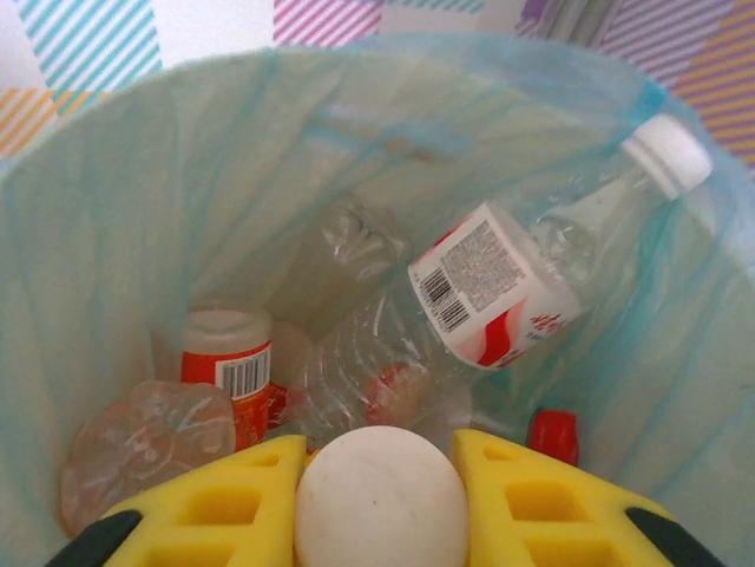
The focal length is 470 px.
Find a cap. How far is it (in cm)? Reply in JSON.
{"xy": [664, 148], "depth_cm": 17.3}
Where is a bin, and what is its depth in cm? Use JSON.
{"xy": [174, 195], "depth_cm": 18.8}
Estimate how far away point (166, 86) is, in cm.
17.3
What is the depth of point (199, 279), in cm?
22.4
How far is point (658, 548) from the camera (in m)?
0.055
